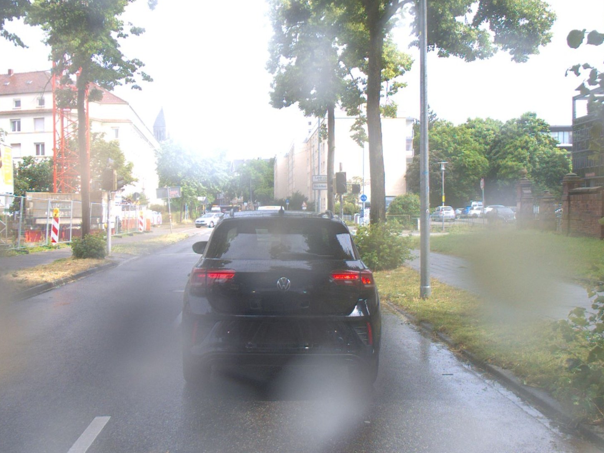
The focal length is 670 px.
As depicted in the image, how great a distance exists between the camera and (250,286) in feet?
18.0

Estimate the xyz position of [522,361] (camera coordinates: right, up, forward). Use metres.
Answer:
(2.15, -1.25, 6.66)

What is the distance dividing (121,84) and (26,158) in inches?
2146

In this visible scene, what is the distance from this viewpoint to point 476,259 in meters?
19.9

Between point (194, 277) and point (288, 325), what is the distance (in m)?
0.85

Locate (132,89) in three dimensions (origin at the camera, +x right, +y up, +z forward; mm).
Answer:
(-4563, 3529, 17960)

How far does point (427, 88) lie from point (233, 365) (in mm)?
8057

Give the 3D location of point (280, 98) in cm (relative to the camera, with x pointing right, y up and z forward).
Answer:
(-100, 565, 3114)

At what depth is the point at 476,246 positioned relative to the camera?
23.8 metres

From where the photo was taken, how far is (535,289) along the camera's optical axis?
13047 mm

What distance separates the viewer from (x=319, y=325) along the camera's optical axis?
541 cm

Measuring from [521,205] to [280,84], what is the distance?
17.3 metres

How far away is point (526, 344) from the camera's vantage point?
747 cm

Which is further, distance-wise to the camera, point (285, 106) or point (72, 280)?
point (285, 106)

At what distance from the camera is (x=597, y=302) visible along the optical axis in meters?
5.63

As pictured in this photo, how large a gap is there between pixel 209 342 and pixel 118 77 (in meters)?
13.9

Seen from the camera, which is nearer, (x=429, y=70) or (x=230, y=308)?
(x=230, y=308)

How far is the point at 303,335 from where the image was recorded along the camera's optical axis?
5.44 m

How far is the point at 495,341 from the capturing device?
7804 mm

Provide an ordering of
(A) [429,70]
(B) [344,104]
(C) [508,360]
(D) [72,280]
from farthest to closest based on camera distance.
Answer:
(B) [344,104]
(D) [72,280]
(A) [429,70]
(C) [508,360]

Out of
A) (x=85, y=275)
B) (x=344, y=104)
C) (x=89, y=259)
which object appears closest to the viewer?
(x=85, y=275)

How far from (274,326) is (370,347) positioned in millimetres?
803

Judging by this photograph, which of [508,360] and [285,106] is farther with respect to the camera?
[285,106]
